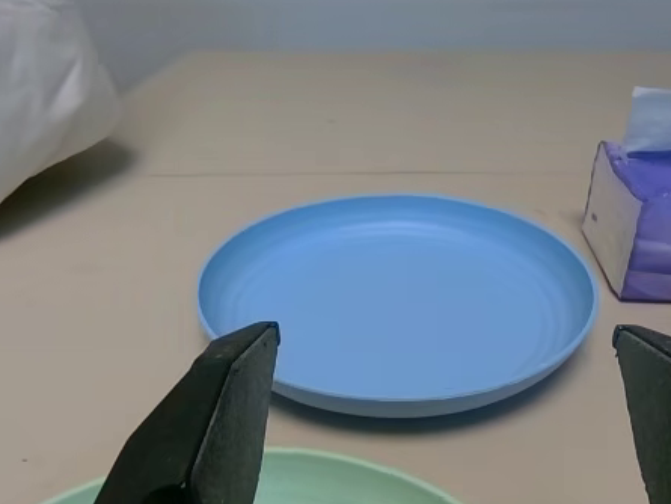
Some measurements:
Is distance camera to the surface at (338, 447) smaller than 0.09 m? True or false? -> False.
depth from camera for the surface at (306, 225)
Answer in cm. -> 35.8 cm.
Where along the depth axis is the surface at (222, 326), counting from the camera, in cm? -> 27.3 cm.
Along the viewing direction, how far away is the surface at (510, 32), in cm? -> 90.2 cm.
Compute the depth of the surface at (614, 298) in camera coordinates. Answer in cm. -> 29.5 cm.
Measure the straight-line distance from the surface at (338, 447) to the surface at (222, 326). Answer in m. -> 0.085 m.
